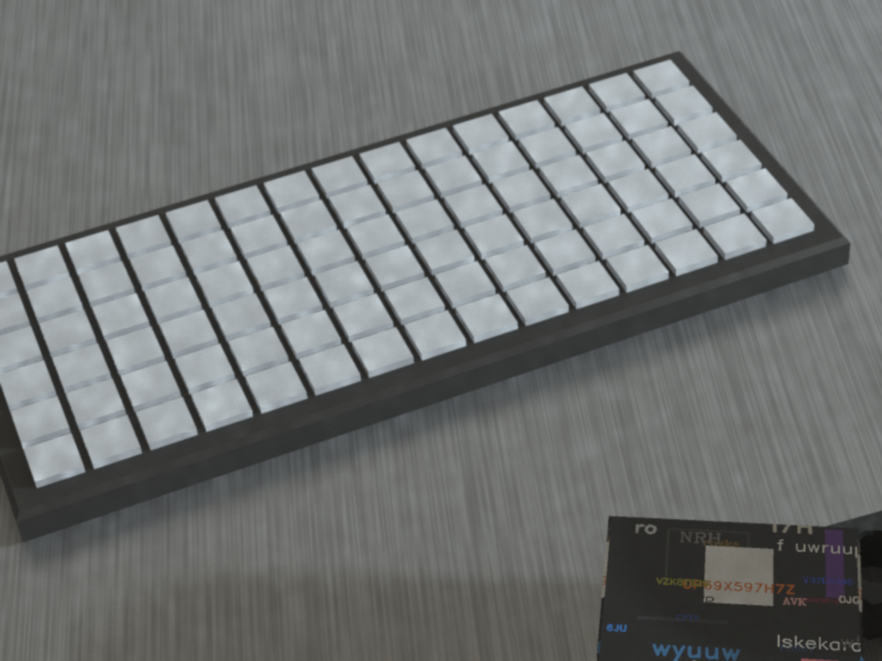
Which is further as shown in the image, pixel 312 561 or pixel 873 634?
pixel 312 561

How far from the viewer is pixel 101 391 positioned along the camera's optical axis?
0.661 metres

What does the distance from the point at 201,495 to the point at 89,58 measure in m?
0.260

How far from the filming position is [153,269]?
704 mm

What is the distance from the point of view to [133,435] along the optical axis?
25.37 inches

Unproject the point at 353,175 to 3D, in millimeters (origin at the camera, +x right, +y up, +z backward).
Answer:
(-32, 58, -735)

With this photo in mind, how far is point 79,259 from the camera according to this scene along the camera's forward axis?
0.711 metres

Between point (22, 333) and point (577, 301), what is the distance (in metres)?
0.191

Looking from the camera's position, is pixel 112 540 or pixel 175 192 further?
pixel 175 192

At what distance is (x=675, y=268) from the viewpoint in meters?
0.686

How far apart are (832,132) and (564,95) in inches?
4.09

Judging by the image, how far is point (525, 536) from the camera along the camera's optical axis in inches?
24.56

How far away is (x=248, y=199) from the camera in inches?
28.71

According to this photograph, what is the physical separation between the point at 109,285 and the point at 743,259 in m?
0.223

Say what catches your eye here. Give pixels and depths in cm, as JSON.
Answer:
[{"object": "keyboard", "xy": [382, 285], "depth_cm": 69.0}]

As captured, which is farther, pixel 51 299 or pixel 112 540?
pixel 51 299

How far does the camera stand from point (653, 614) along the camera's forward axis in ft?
1.696

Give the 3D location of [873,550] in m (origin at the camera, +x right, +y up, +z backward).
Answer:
(0.131, -0.067, -0.600)
